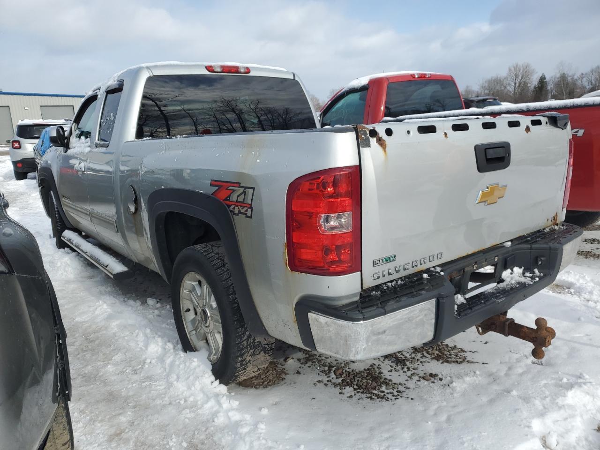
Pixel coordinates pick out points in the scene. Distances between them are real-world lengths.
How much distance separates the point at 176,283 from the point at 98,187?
147 centimetres

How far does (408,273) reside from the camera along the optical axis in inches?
82.6

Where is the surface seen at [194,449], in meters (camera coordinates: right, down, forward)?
(-0.52, 1.12, 2.19)

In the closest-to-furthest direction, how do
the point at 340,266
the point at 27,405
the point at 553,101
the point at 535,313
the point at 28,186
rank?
1. the point at 27,405
2. the point at 340,266
3. the point at 535,313
4. the point at 553,101
5. the point at 28,186

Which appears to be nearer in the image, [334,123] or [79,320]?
[79,320]

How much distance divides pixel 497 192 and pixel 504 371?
114 cm

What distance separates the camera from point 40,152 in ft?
35.3

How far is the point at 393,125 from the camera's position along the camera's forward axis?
1.95m

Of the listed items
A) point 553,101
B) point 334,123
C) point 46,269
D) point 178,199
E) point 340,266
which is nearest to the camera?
point 340,266

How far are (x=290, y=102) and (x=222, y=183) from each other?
2.13 m

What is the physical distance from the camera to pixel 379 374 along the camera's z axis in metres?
2.79

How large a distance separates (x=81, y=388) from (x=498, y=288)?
2.59m

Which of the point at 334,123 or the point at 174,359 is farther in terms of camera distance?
the point at 334,123

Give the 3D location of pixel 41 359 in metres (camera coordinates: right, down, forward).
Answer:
(-0.95, 0.50, 1.62)

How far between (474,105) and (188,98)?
19.0 ft

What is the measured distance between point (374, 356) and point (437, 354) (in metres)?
1.23

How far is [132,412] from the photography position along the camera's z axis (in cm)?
249

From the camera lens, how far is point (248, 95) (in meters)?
3.81

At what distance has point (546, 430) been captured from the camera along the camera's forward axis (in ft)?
7.13

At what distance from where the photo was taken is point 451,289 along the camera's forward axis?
2062 mm

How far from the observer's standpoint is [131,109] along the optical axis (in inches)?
131

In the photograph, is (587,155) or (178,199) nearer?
(178,199)

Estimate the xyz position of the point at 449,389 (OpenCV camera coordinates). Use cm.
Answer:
(87, 96, 258)
